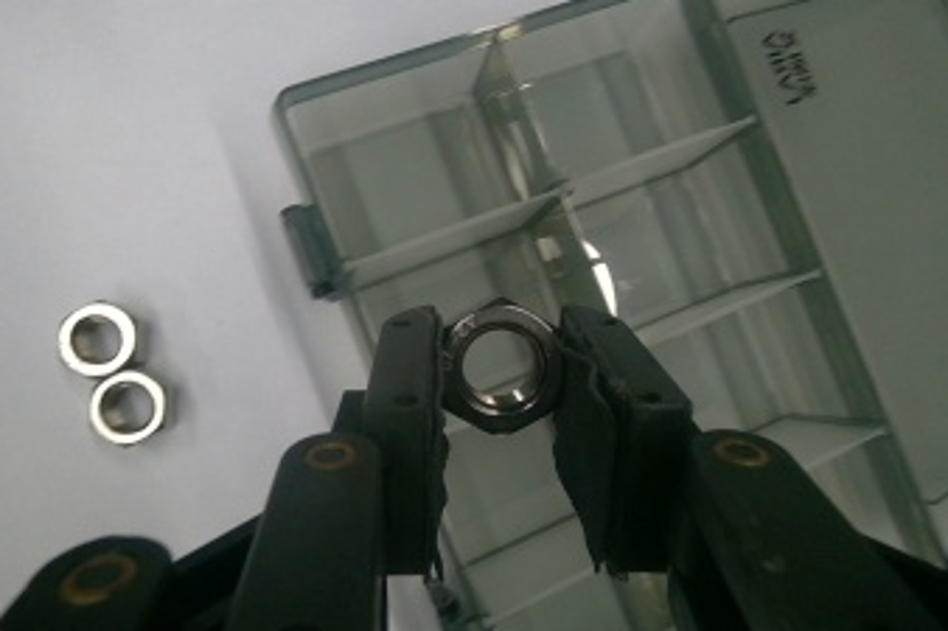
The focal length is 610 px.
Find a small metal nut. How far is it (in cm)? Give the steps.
Location: (93, 315)
Edge pixels: (98, 304), (98, 377)
Size in the image = 377 - 304 = 73 px
True size ~ 2.1 cm
Distance = focal length * true size / size in the image = 610 * 2.1 / 73 = 17.5 cm
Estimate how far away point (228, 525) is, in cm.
18.6
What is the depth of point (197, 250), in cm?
19.2
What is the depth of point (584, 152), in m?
0.212
